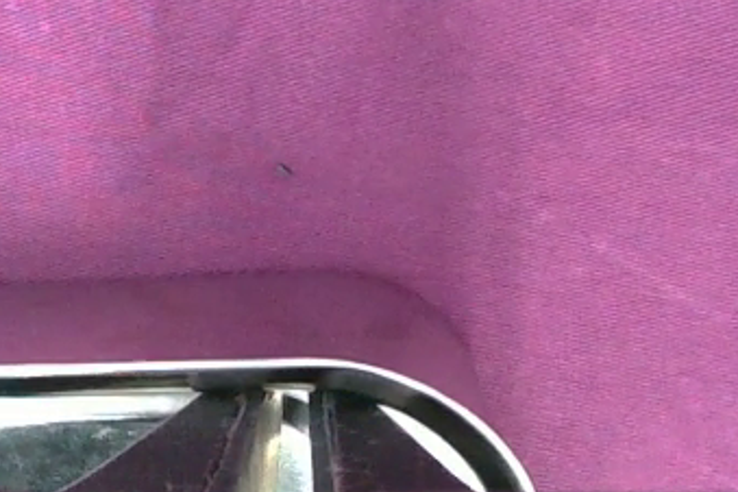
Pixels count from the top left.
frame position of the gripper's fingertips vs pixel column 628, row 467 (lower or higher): Higher
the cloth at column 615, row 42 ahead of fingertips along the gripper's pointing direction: 2.4 cm
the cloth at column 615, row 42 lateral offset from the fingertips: Right 4.9 cm
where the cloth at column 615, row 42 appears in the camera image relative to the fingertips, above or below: Above
